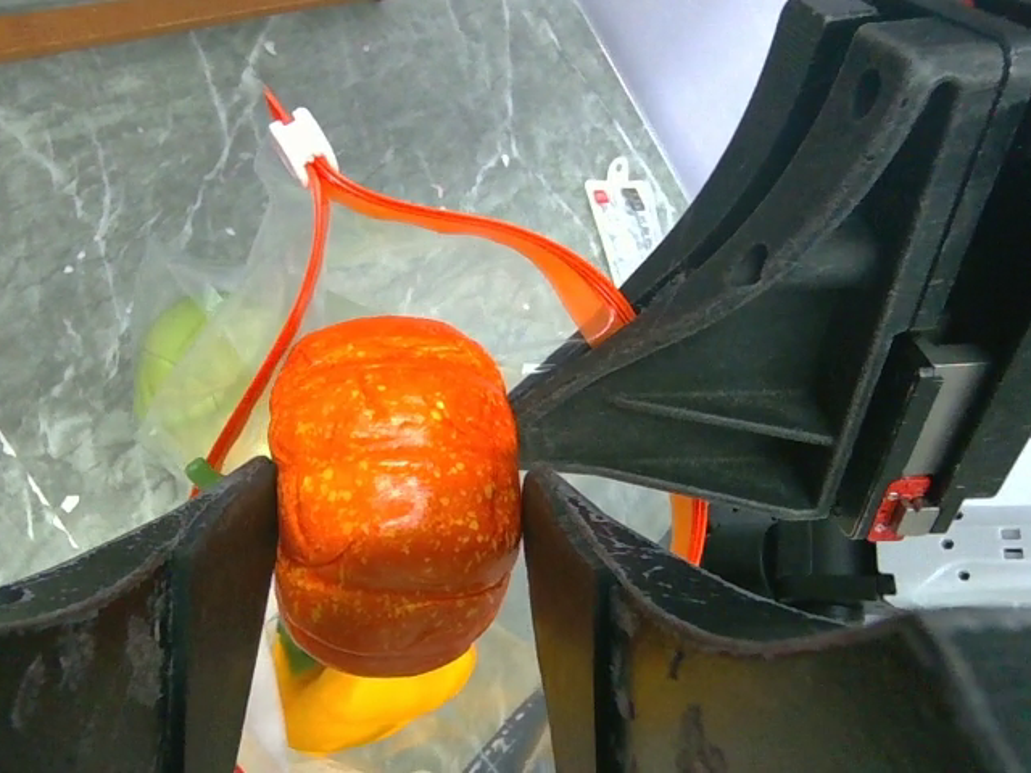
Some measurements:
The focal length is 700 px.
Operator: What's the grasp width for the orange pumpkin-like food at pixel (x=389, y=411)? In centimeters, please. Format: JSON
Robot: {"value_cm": 4.5}
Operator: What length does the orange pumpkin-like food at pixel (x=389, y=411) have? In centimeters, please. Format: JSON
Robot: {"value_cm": 7.1}
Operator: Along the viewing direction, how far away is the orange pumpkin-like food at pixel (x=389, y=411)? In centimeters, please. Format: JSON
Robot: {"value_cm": 12.8}
